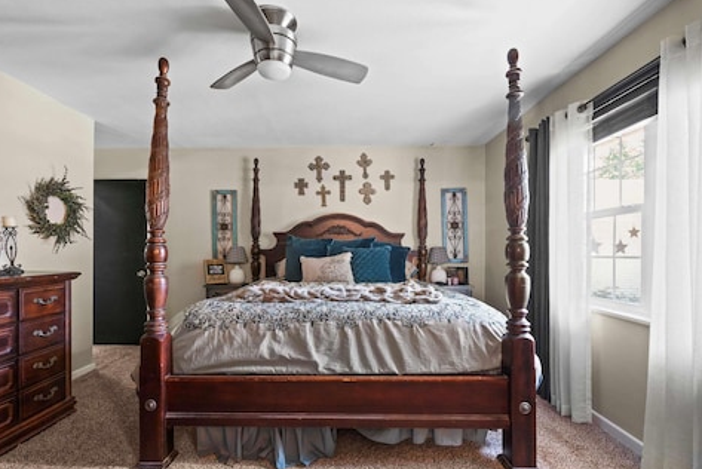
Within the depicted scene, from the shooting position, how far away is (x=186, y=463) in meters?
2.00

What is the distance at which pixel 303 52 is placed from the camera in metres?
2.18

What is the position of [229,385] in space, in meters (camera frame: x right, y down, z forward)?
(-0.62, 0.76, 1.96)

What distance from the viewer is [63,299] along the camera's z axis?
257cm

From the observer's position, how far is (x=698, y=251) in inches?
67.1

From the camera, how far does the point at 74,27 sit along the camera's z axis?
7.16ft

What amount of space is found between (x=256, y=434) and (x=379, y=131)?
3.01m

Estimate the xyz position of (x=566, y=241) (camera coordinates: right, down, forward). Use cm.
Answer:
(145, 5, 277)

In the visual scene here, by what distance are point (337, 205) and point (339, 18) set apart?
2.59 meters

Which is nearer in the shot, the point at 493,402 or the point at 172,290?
the point at 493,402

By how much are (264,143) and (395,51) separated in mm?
2294

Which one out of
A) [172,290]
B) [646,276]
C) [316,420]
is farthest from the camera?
[172,290]

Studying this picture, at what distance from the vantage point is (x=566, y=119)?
110 inches

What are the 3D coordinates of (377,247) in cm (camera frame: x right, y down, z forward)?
(27, 14, 418)

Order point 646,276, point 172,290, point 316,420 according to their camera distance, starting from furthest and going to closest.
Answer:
1. point 172,290
2. point 646,276
3. point 316,420

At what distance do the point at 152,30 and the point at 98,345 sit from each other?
12.6ft

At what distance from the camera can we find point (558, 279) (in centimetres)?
285

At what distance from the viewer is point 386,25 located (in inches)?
88.8

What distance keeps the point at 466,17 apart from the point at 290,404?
2192mm

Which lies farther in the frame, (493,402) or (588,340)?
(588,340)

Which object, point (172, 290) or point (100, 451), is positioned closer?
point (100, 451)

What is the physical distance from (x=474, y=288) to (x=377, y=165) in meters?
1.81

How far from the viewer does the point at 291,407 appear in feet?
6.42
